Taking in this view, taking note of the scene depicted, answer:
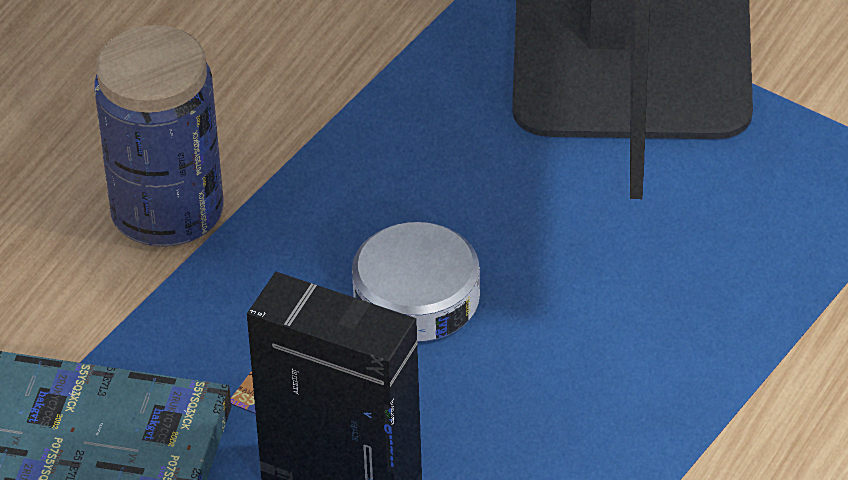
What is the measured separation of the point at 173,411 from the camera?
7.139 feet

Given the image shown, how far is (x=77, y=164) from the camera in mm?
2369

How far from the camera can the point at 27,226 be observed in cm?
232.8

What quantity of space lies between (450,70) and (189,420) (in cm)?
38.9

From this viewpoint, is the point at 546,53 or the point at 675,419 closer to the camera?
the point at 675,419

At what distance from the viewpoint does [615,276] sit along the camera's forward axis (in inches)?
89.84

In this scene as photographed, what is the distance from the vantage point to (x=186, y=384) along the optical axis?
2192 mm

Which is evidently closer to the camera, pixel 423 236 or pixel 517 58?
pixel 423 236

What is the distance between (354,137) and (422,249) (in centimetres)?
15.6

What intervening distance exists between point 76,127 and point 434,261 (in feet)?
1.013

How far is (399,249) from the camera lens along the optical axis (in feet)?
7.400

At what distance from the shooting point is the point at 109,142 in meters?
2.252

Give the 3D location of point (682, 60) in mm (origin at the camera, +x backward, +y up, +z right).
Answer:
(-2413, 129, 185)

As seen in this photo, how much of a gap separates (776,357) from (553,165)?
23.2cm

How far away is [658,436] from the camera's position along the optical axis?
7.162 ft

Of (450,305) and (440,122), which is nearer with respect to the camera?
(450,305)

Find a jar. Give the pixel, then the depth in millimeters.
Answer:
[159, 136], 2228 millimeters

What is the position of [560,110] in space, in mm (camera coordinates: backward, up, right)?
(-2380, 91, 96)
